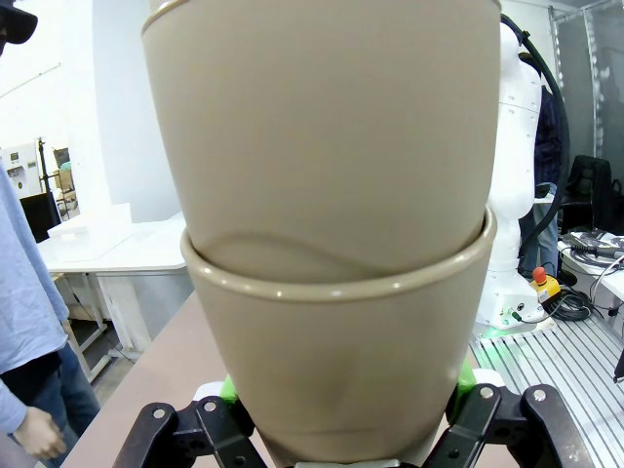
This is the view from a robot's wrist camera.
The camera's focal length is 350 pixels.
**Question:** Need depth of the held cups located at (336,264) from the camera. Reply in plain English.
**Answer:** Roughly 2.6 inches from the viewpoint.

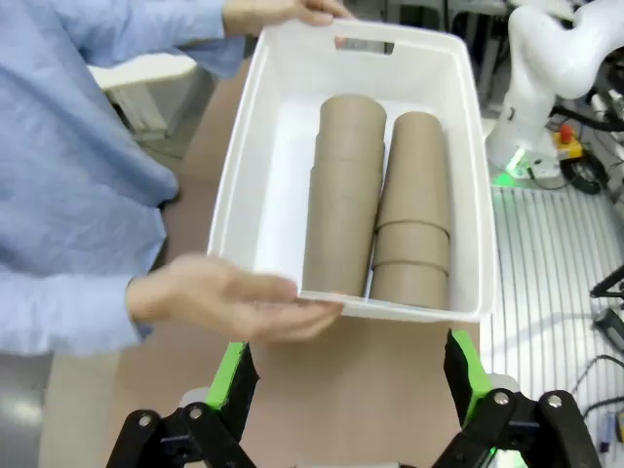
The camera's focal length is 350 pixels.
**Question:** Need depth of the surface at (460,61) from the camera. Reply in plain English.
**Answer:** Roughly 14.8 inches from the viewpoint.

